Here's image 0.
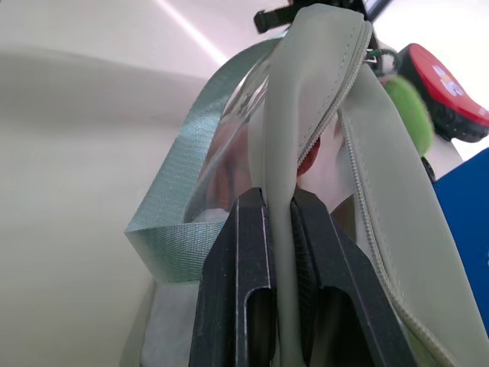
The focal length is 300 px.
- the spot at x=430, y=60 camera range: 60.0 cm
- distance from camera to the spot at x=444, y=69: 61.1 cm
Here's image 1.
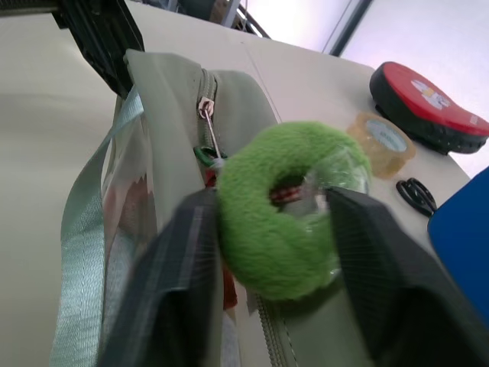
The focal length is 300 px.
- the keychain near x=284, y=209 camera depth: 10.5 cm
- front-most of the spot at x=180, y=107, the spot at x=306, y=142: the spot at x=306, y=142
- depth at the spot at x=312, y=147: 10.9 cm
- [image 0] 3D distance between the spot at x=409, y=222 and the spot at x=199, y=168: 8.4 cm
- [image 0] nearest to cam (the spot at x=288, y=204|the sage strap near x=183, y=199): the spot at x=288, y=204
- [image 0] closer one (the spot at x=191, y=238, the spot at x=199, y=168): the spot at x=191, y=238
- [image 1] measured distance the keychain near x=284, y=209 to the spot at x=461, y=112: 62.2 cm
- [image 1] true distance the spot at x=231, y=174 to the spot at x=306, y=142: 3.0 cm
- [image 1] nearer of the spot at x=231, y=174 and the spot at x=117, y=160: the spot at x=231, y=174
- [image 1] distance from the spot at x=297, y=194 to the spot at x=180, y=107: 7.2 cm
